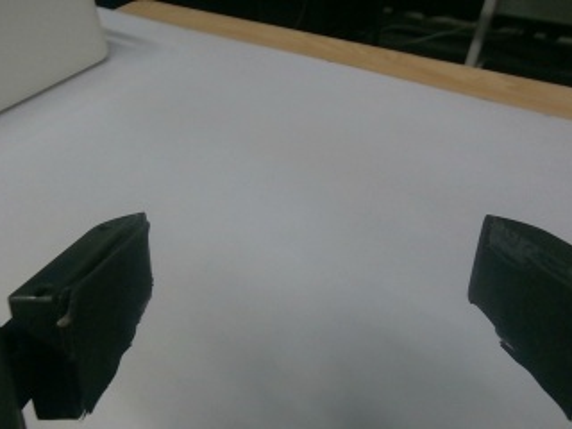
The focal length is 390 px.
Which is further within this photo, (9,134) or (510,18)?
(510,18)

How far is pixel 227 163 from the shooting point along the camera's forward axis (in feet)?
0.966

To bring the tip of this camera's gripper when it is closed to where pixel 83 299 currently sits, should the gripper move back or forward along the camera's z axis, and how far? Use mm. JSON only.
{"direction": "back", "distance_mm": 49}

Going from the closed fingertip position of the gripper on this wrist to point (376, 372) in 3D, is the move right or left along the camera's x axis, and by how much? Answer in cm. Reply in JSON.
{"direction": "right", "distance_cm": 3.8}

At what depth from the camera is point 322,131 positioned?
0.319m

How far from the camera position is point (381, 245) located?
238 mm

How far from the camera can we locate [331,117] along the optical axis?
1.092ft

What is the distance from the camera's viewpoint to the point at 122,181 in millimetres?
283

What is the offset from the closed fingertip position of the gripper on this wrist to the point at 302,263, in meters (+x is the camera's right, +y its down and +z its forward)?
(0.005, 0.023, 0.117)

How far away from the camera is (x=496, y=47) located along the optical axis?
1.604 m

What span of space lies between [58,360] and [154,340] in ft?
0.480

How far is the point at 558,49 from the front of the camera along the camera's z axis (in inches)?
61.91

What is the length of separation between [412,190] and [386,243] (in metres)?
0.053

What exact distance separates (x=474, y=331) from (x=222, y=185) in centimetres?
18.0

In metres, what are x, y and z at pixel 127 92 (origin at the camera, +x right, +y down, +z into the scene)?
(-0.154, -0.119, 0.371)

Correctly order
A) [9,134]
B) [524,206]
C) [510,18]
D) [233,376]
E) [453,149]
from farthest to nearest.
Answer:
[510,18], [9,134], [453,149], [524,206], [233,376]

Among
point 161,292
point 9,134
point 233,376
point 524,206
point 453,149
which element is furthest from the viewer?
point 9,134

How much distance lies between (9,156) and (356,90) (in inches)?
11.97

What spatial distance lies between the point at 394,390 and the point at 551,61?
1828 mm

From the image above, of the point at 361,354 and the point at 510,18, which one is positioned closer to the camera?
the point at 361,354

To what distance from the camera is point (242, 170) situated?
0.944 ft

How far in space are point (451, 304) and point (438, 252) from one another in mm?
35

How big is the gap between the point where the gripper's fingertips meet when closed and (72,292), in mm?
65

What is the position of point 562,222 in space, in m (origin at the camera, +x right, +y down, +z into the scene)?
(0.172, 0.005, 0.247)

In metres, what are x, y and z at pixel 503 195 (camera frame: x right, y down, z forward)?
(0.145, -0.013, 0.264)

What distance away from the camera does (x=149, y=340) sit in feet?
0.651

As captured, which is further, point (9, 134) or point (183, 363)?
point (9, 134)
